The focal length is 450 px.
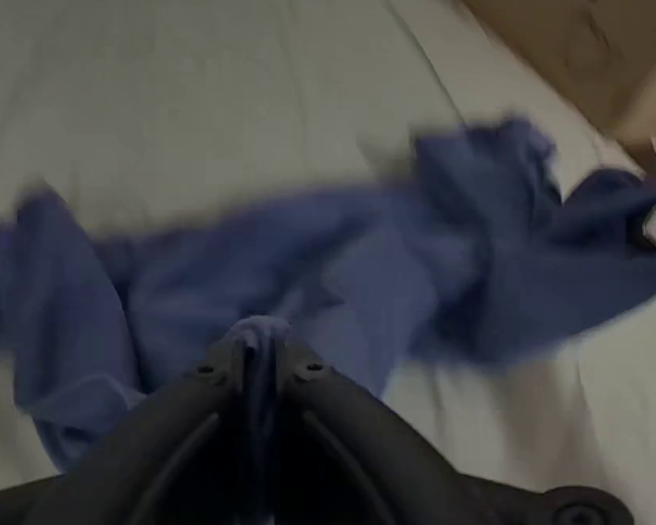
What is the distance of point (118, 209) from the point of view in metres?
0.285

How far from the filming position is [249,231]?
0.290m

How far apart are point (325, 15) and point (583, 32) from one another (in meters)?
0.503

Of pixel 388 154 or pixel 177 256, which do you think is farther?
pixel 388 154

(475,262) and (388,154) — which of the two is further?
(388,154)

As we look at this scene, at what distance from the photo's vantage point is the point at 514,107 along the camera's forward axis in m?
0.628

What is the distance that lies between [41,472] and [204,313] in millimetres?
126

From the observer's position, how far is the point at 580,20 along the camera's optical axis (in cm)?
68.2

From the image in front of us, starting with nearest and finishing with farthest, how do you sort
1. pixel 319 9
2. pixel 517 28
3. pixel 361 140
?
pixel 361 140 < pixel 319 9 < pixel 517 28

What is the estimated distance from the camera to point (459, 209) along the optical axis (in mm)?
362

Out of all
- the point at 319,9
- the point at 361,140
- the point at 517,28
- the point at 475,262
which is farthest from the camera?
the point at 517,28

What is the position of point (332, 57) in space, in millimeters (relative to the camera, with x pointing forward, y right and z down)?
(522, 11, -256)

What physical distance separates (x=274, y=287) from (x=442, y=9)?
32.64 inches

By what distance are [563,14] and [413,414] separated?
816 mm

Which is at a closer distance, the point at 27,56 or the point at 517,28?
the point at 27,56

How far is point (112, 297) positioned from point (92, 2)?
42.9 centimetres

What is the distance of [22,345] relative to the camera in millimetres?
193

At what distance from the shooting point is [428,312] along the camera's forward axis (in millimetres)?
294

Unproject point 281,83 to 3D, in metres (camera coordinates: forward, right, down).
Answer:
(0.446, -0.047, -0.190)

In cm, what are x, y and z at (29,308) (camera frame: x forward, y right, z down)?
(20.6, -15.8, 3.2)

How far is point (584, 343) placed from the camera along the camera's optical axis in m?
0.374

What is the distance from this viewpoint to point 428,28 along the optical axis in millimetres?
718

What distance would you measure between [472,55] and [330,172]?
1.636 ft
